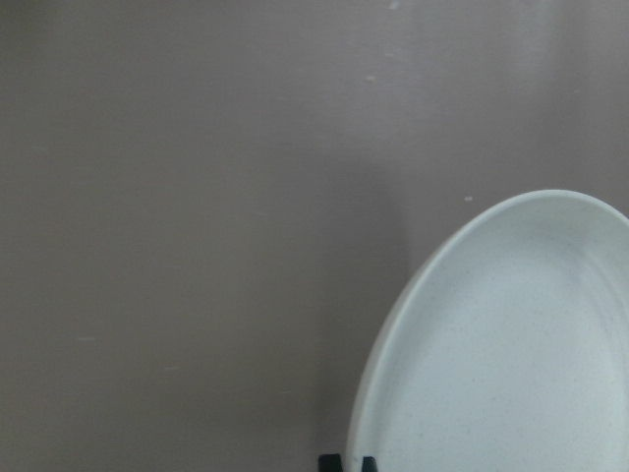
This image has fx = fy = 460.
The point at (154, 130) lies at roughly 25 centimetres from the camera.
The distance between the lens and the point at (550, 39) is 39 centimetres.
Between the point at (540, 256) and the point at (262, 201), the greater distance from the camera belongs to the point at (262, 201).
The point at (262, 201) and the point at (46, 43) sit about 13 centimetres from each other.
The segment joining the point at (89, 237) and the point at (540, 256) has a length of 22 centimetres.
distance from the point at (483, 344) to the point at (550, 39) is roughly 31 centimetres
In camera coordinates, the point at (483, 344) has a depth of 20 centimetres.
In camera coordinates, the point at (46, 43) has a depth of 23 centimetres.
